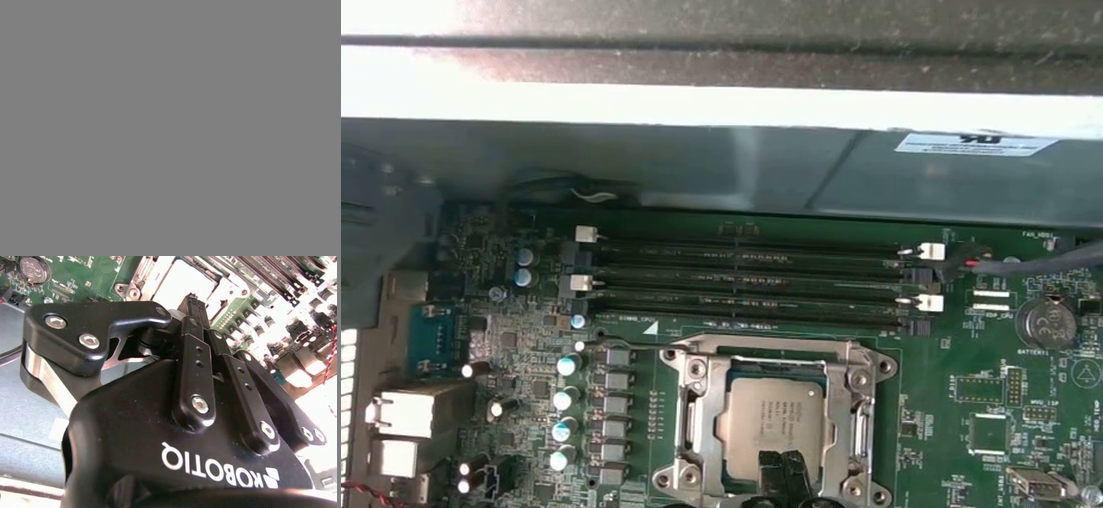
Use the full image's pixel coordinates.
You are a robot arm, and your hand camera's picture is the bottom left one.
Point (48, 411) sits 149 mm from the camera.
Relative to the camera, point (130, 474) sits at a depth of 47 mm.
Between point (29, 272) and point (207, 424), the greater distance from the camera belongs to point (29, 272).
The camera sees the cpu @ (181, 285) at a depth of 172 mm.
Between point (127, 267) and point (235, 430), the more distant from the lens is point (127, 267).
Along the camera's viewing axis, point (177, 306) is 185 mm out.
